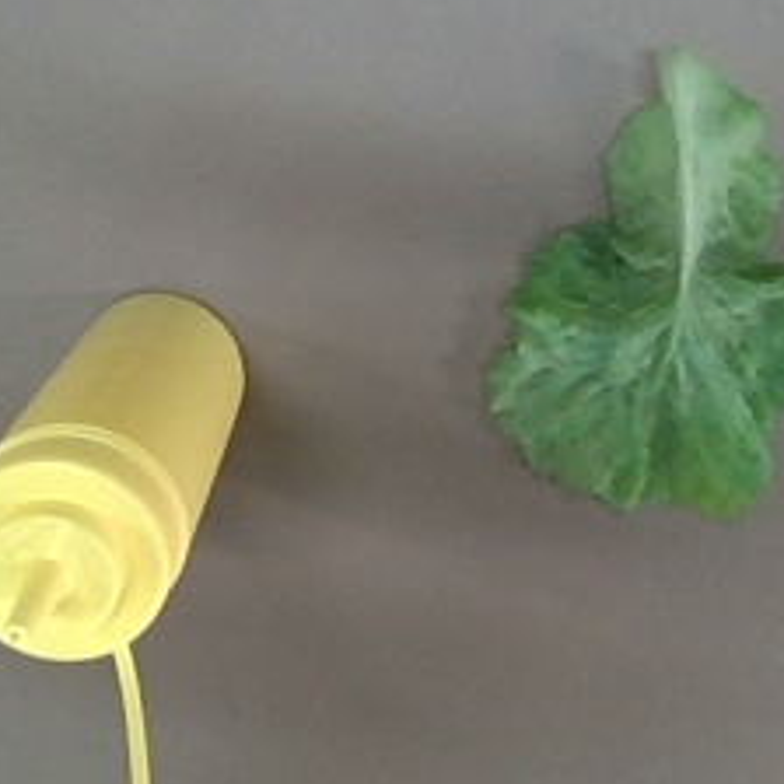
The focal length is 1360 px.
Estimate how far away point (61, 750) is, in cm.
57.9
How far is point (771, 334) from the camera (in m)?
0.49
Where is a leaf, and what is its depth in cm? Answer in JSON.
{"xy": [656, 362], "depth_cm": 49.1}
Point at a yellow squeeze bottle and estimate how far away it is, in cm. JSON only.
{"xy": [78, 512], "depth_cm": 36.1}
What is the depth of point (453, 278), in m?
0.50
